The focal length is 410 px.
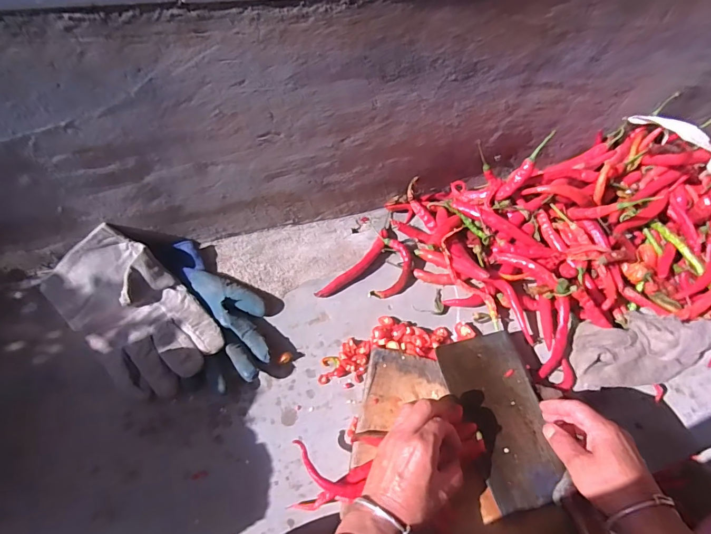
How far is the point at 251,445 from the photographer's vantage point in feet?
1.51

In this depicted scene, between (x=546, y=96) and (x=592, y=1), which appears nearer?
(x=592, y=1)

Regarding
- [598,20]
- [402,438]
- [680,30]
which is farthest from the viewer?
[680,30]

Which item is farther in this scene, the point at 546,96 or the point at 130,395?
the point at 546,96

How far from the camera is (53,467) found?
17.41 inches

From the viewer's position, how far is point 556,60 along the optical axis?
0.54 meters

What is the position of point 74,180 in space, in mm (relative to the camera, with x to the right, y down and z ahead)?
(-311, -95, 454)

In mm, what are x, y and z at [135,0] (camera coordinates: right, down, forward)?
(-183, -221, 341)

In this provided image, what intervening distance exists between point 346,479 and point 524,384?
24.0cm

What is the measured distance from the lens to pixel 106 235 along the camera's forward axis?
0.51m

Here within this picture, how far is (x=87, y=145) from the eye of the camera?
1.398ft

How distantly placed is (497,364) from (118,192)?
503mm

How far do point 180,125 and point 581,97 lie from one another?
55.6cm

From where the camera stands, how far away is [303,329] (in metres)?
0.54

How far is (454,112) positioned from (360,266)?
0.24 metres

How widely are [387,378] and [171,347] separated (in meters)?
0.26

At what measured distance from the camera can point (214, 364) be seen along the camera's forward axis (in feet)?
1.59

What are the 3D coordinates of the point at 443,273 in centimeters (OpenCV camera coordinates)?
(12.9, 1.0, 60.1)

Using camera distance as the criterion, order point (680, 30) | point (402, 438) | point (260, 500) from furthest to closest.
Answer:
point (680, 30)
point (260, 500)
point (402, 438)

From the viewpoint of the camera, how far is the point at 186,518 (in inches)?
16.65

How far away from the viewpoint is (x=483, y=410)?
1.559 ft

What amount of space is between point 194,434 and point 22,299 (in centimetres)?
29.6

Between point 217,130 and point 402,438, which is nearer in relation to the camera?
point 402,438
